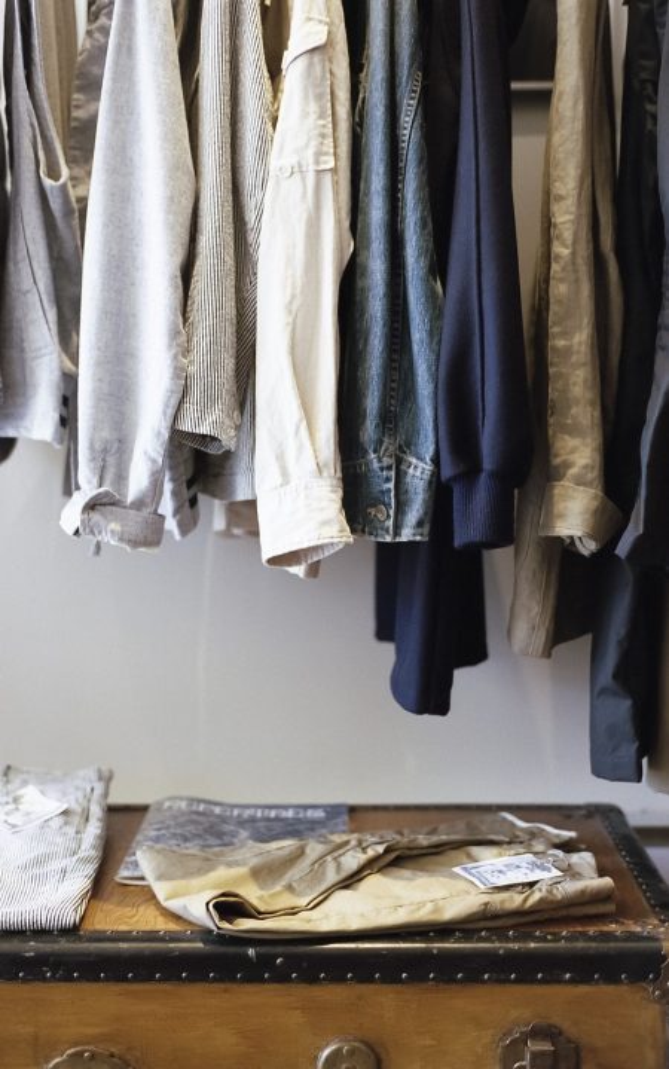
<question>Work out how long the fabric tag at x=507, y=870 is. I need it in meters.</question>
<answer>0.10 m.</answer>
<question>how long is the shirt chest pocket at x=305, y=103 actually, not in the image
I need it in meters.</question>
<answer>0.14 m.</answer>
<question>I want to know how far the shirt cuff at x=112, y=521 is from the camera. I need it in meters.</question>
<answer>1.47 m.</answer>
